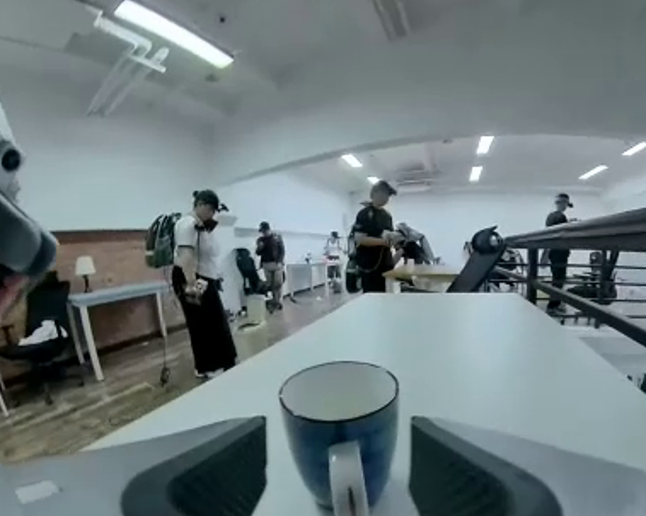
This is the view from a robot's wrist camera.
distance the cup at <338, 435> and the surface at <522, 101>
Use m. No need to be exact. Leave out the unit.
3.3
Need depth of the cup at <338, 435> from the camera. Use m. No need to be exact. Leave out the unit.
0.1
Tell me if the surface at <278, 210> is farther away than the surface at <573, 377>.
yes
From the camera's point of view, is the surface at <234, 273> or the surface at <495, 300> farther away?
surface at <234, 273>
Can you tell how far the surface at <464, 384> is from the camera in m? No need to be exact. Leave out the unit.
0.3
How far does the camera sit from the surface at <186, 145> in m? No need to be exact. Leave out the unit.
3.4
